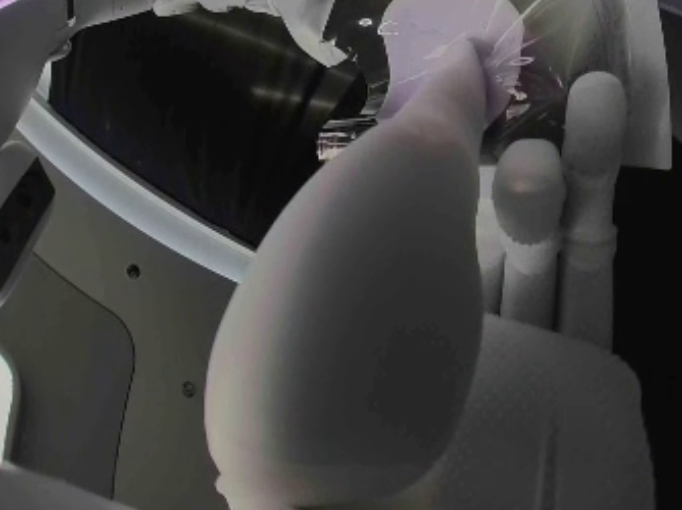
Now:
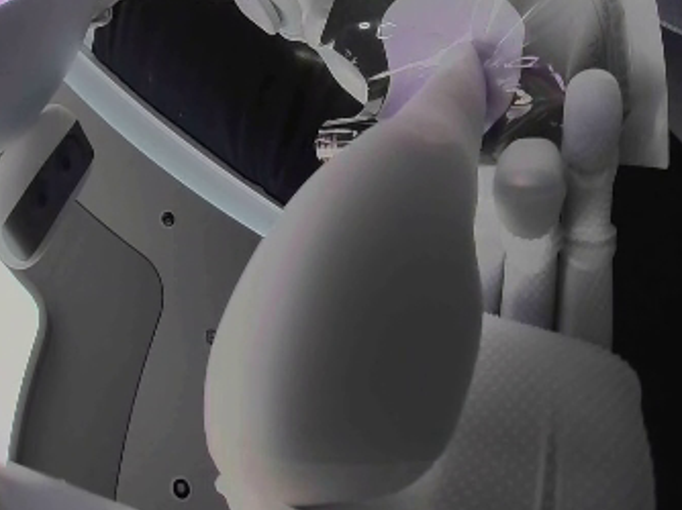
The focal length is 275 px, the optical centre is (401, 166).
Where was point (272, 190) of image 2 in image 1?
[240, 233]
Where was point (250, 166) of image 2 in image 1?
[213, 210]
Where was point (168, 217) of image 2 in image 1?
[133, 269]
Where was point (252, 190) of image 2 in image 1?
[217, 235]
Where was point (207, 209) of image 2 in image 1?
[173, 258]
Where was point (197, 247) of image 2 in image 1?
[165, 299]
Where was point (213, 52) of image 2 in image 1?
[170, 95]
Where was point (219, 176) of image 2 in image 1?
[183, 223]
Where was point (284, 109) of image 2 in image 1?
[244, 147]
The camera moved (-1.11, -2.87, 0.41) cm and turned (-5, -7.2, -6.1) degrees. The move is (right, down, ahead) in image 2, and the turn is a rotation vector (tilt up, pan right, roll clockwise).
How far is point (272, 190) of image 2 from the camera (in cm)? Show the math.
Match in image 1: (240, 233)
Lens distortion: too large to triangulate
Estimated depth: about 167.7 cm
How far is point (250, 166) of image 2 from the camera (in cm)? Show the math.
Match in image 1: (213, 210)
Lens distortion: too large to triangulate
Estimated depth: about 157.7 cm
